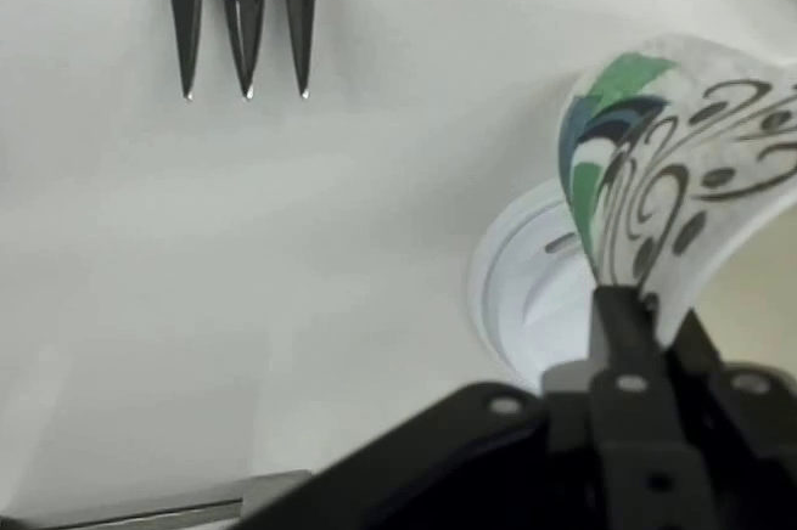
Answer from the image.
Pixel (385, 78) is 0.0 centimeters above the work surface.
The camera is 25.0 centimeters above the work surface.
